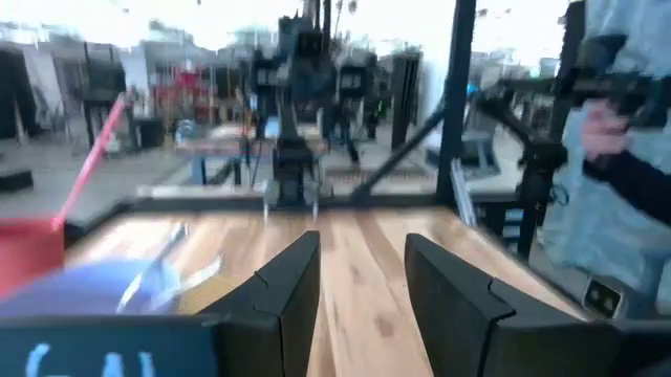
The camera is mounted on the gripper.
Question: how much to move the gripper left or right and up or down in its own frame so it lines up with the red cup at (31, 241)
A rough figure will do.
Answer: Move 337 mm to the left and 117 mm down.

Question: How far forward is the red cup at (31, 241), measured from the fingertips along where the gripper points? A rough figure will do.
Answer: 221 mm or so.

